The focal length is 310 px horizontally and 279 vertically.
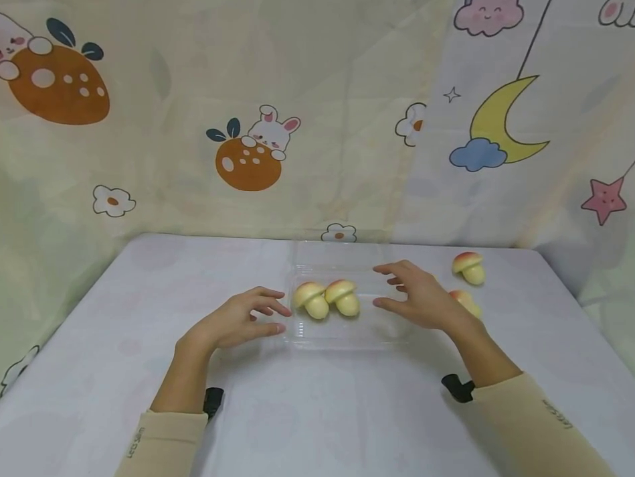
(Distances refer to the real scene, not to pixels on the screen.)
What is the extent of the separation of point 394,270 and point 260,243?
0.38m

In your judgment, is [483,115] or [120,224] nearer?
[483,115]

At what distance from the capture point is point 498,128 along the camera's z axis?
572mm

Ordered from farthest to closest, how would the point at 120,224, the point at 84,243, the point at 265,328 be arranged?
the point at 120,224, the point at 84,243, the point at 265,328

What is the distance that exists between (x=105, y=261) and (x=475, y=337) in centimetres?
72.6

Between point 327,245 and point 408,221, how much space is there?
20.6 cm

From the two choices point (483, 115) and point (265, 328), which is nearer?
point (265, 328)

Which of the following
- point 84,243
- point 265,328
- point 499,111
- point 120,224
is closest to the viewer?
point 265,328

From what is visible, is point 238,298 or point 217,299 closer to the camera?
point 238,298

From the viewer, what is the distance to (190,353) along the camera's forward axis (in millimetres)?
404

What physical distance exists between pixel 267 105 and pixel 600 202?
2.221ft

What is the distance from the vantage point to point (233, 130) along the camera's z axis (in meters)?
0.57

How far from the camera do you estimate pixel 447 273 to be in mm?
698

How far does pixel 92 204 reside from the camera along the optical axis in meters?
0.64

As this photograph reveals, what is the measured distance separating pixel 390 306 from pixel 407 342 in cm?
12.7

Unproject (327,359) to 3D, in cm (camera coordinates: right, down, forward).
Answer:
(1.7, 22.5, 52.3)

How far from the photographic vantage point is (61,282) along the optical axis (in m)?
0.58

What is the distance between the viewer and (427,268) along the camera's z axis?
2.325 feet

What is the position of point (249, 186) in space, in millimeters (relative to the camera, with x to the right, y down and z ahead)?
(-144, -122, 660)

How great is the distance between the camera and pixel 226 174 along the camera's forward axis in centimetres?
64.5

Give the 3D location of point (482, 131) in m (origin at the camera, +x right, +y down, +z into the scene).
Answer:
(0.310, -0.224, 0.585)

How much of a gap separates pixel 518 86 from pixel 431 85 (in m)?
0.14

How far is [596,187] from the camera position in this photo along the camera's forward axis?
2.046ft
